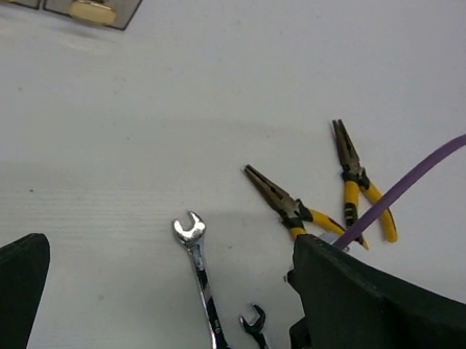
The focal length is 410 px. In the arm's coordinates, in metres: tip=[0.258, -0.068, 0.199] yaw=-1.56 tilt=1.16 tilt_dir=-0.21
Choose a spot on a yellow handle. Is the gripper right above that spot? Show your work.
Yellow handle: at (388, 227)
Spot straight below the gripper: (68, 269)
Gap right in the image ≈ 0.369 m
Gap up in the image ≈ 0.054 m
Image right, in the arm's axes = (cos(yaw), sin(yaw)) = (cos(-1.56), sin(-1.56)) = (0.011, -1.000)
Image up, in the arm's axes = (-sin(yaw), cos(yaw)) = (1.000, 0.011)
Move = gap right * image right + gap up * image up = 0.369 * (0.011, -1.000) + 0.054 * (1.000, 0.011) = (0.058, -0.368) m
New position = tip + move = (0.258, -0.068) + (0.058, -0.368) = (0.316, -0.436) m
Distance to move = sqrt(0.058^2 + (-0.368)^2) = 0.373 m
Lined up (within 0.02 m)? 0.373 >= 0.02, so no
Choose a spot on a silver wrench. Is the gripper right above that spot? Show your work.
Silver wrench: at (190, 237)
Spot straight below the gripper: (68, 269)
Gap right in the image ≈ 0.109 m
Gap up in the image ≈ 0.031 m
Image right, in the arm's axes = (cos(yaw), sin(yaw)) = (cos(-1.56), sin(-1.56)) = (0.011, -1.000)
Image up, in the arm's axes = (-sin(yaw), cos(yaw)) = (1.000, 0.011)
Move = gap right * image right + gap up * image up = 0.109 * (0.011, -1.000) + 0.031 * (1.000, 0.011) = (0.032, -0.109) m
New position = tip + move = (0.258, -0.068) + (0.032, -0.109) = (0.290, -0.177) m
Distance to move = sqrt(0.032^2 + (-0.109)^2) = 0.114 m
Lined up (within 0.02 m)? 0.114 >= 0.02, so no
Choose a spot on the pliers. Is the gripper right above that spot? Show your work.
Pliers: at (355, 178)
Spot straight below the gripper: (68, 269)
Gap right in the image ≈ 0.320 m
Gap up in the image ≈ 0.109 m
Image right, in the arm's axes = (cos(yaw), sin(yaw)) = (cos(-1.56), sin(-1.56)) = (0.011, -1.000)
Image up, in the arm's axes = (-sin(yaw), cos(yaw)) = (1.000, 0.011)
Move = gap right * image right + gap up * image up = 0.320 * (0.011, -1.000) + 0.109 * (1.000, 0.011) = (0.113, -0.319) m
New position = tip + move = (0.258, -0.068) + (0.113, -0.319) = (0.371, -0.387) m
Distance to move = sqrt(0.113^2 + (-0.319)^2) = 0.338 m
Lined up (within 0.02 m)? 0.338 >= 0.02, so no
